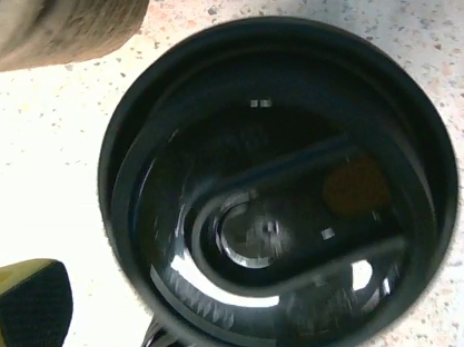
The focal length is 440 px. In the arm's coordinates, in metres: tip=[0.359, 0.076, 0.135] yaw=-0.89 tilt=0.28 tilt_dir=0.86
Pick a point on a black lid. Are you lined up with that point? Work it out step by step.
Black lid: pixel (278, 207)
Spot straight below the gripper: (281, 274)
Error right in the image: about 0.000 m
Error up in the image: about 0.016 m
Image right, in the arm's axes = (cos(yaw), sin(yaw)) = (cos(-0.89), sin(-0.89)) = (0.629, -0.777)
Image up, in the arm's axes = (-sin(yaw), cos(yaw)) = (0.777, 0.629)
Move = error right * image right + error up * image up = 0.000 * (0.629, -0.777) + 0.016 * (0.777, 0.629) = (0.012, 0.010) m
New position = tip + move = (0.359, 0.076) + (0.012, 0.010) = (0.371, 0.086) m
Distance to move = sqrt(0.012^2 + 0.010^2) = 0.016 m
Lined up (within 0.02 m)? 0.016 < 0.02, so yes
